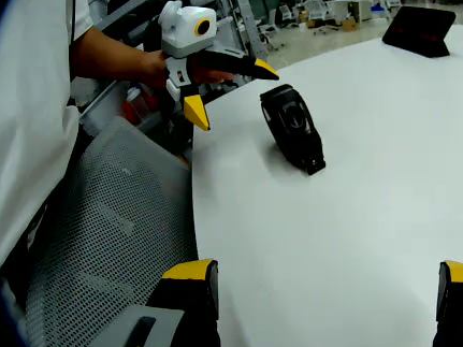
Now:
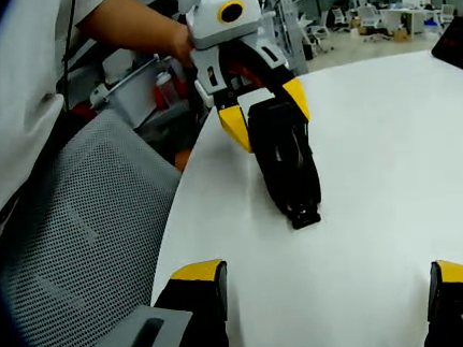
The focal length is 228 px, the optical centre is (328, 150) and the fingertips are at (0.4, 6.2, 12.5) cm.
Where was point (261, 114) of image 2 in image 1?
[270, 99]
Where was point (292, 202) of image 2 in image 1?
[304, 157]
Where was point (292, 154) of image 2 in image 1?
[302, 122]
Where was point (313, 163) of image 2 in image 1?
[315, 130]
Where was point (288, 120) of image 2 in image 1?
[296, 100]
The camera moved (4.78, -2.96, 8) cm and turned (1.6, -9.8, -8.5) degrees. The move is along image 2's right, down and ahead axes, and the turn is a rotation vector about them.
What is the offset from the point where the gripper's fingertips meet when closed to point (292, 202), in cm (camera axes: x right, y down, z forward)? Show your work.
In image 1: (304, 157)
Lens distortion: small
Corrected for the turn = (304, 157) rotated by (-1.6, 9.8, 8.5) degrees = (342, 163)
Shift in x = 342 − 292 = 50 px
Pixels from centre = 342 − 328 = 14 px
Depth = (focal length × move right − pixels from centre × move ahead) / shift = (228 × 4.78 − 14 × 8) / 50 = (1089.84 − 112) / 50 = 977.84 / 50 = 19.6 cm
Right of the camera = (x − centre x) × depth / focal length = (292 − 328) × 19.6 / 228 = -3.1 cm
Down from the camera = (y − centre y) × depth / focal length = (202 − 150) × 19.6 / 228 = 4.5 cm
From the fingertips = (right, down, depth) − fingertips = (-3.1, 4.5, 19.6) − (0.4, 6.2, 12.5) = (-3.5, -1.7, 7.1) cm
Between the fingers? no
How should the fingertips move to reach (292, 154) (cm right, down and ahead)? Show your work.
In image 1: (302, 122)
Lens distortion: small
Corrected for the turn = (302, 122) rotated by (-1.6, 9.8, 8.5) degrees = (345, 128)
Shift in x = 345 − 292 = 53 px
Pixels from centre = 345 − 328 = 17 px
Depth = (focal length × move right − pixels from centre × move ahead) / shift = (228 × 4.78 − 17 × 8) / 53 = (1089.84 − 136) / 53 = 953.84 / 53 = 18.0 cm
Right of the camera = (x − centre x) × depth / focal length = (292 − 328) × 18.0 / 228 = -2.8 cm
Down from the camera = (y − centre y) × depth / focal length = (154 − 150) × 18.0 / 228 = 0.3 cm
From the fingertips = (right, down, depth) − fingertips = (-2.8, 0.3, 18.0) − (0.4, 6.2, 12.5) = (-3.2, -5.9, 5.5) cm
Between the fingers? no
